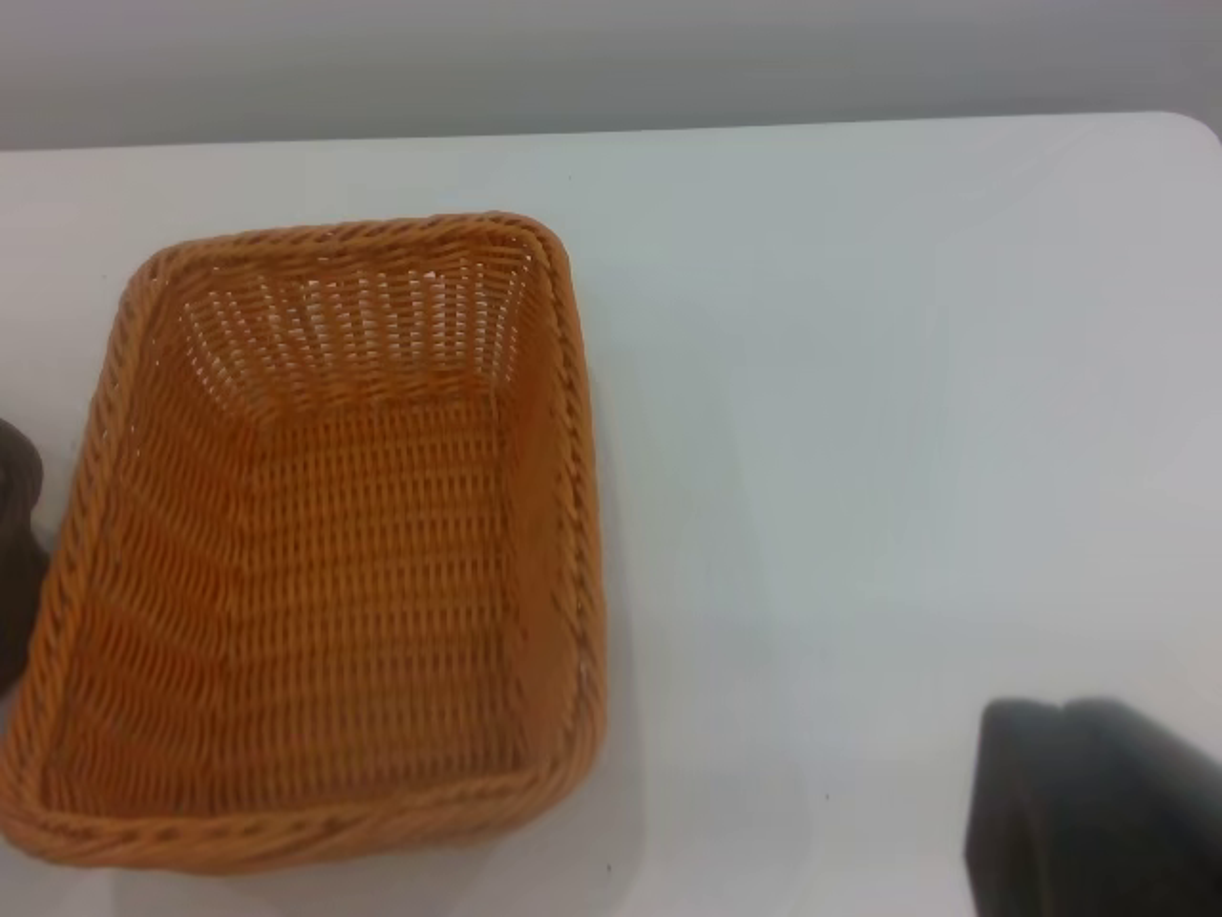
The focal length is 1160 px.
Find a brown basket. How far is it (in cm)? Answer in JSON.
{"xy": [319, 631], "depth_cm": 50.7}
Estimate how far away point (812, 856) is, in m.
0.444
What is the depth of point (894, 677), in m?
0.490
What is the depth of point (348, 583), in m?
0.525
